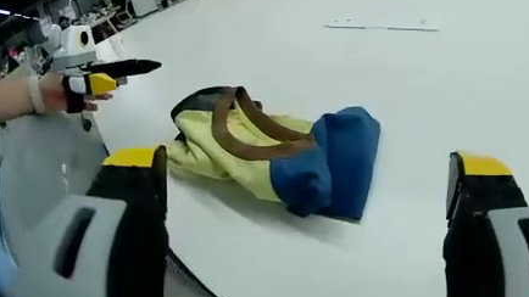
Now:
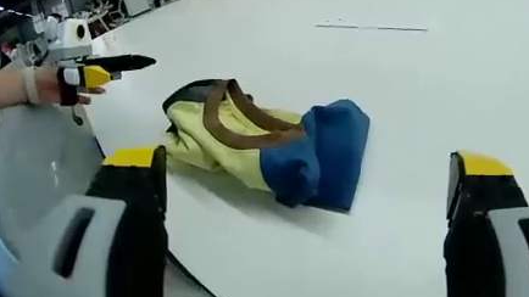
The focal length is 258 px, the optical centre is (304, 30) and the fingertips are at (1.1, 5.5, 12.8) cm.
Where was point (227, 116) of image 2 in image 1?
[236, 125]
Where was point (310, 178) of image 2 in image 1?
[321, 190]
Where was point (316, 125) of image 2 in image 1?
[327, 133]
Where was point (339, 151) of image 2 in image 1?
[350, 158]
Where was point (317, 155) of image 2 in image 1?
[328, 164]
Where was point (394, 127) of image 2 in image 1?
[404, 130]
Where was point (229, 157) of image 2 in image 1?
[239, 168]
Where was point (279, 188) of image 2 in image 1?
[289, 198]
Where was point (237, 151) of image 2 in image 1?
[246, 162]
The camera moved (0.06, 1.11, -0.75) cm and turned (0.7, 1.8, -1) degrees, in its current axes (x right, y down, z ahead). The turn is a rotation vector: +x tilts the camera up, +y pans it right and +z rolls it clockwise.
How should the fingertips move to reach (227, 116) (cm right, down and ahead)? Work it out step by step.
In image 1: (236, 125)
Lens distortion: too large to triangulate
Estimated depth: about 28.1 cm
Right of the camera: about -9.0 cm
Down from the camera: about 10.0 cm
From the fingertips = (right, down, depth) - fingertips = (-9.0, 10.0, 28.1) - (1.1, 5.5, 12.8) = (-10.1, 4.5, 15.3) cm
Would closing now pinch that exact spot? no
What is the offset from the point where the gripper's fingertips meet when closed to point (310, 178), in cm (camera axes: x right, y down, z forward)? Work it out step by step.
In image 1: (321, 190)
Lens distortion: too large to triangulate
Estimated depth: about 19.4 cm
Right of the camera: about 0.5 cm
Down from the camera: about 12.7 cm
From the fingertips = (right, down, depth) - fingertips = (0.5, 12.7, 19.4) - (1.1, 5.5, 12.8) = (-0.6, 7.2, 6.6) cm
Would closing now pinch that exact spot? no
